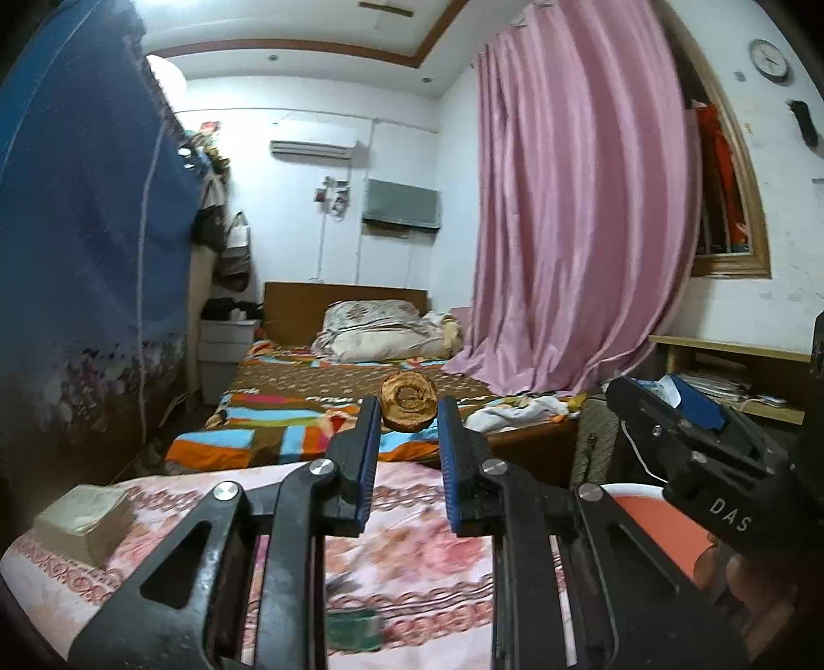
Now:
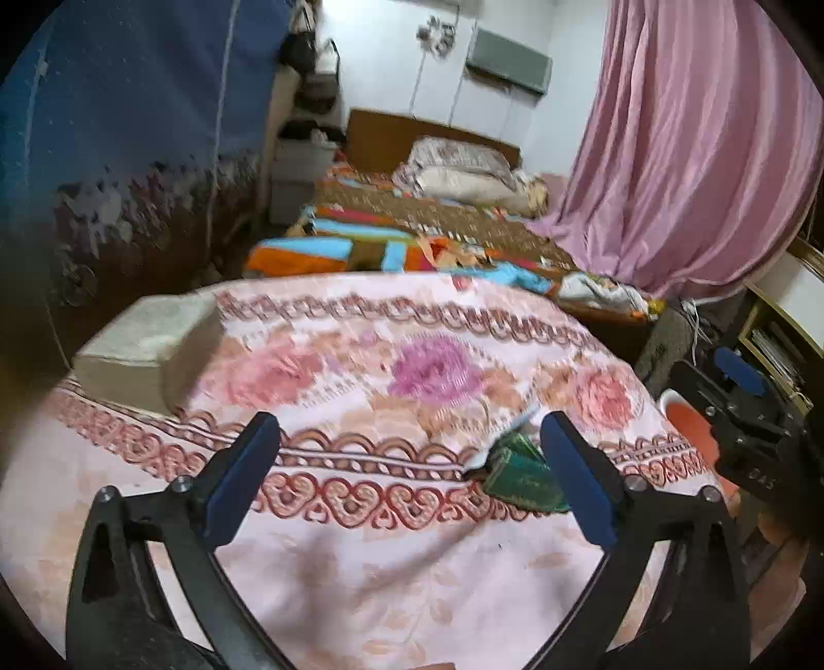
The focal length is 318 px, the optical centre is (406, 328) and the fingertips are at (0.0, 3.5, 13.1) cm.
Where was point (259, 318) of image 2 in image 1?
[160, 508]
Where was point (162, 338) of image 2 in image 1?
[88, 517]
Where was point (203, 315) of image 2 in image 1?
[116, 505]
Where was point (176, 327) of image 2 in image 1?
[98, 510]
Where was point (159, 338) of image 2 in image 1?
[85, 517]
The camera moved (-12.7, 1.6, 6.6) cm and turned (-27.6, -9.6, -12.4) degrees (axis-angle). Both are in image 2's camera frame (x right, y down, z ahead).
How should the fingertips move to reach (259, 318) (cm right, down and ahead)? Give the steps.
In image 1: (160, 508)
Lens distortion: too large to triangulate
Estimated depth ≈ 27.7 cm
Right of the camera ≈ -13.9 cm
Down from the camera ≈ -1.0 cm
Offset = (right, down, depth) − fingertips = (-13.9, -1.0, 27.7) − (0.0, 3.5, 13.1) = (-13.9, -4.5, 14.6) cm
Between the fingers? no
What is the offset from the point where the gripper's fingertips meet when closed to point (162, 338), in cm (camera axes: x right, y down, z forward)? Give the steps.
In image 1: (88, 517)
Lens distortion: too large to triangulate
Estimated depth ≈ 16.9 cm
Right of the camera ≈ -16.6 cm
Down from the camera ≈ 0.6 cm
Offset = (right, down, depth) − fingertips = (-16.6, 0.6, 16.9) − (0.0, 3.5, 13.1) = (-16.6, -2.9, 3.8) cm
Between the fingers? no
